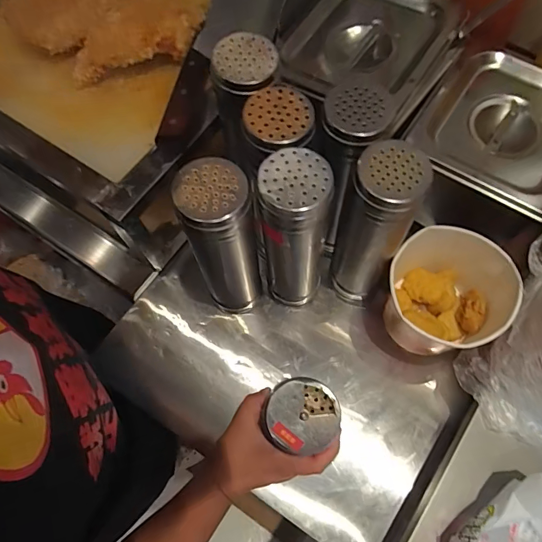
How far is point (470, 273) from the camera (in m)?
0.398
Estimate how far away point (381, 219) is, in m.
0.384
